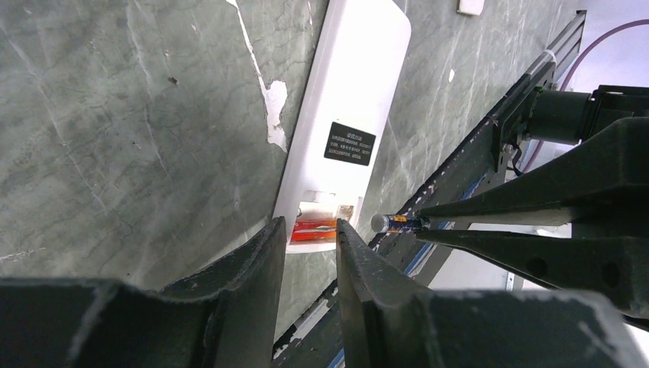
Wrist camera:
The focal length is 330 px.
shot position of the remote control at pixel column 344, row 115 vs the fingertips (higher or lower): higher
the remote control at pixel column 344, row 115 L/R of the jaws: right
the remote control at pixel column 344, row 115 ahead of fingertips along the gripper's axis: 1.7 in
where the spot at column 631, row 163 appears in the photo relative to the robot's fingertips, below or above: above
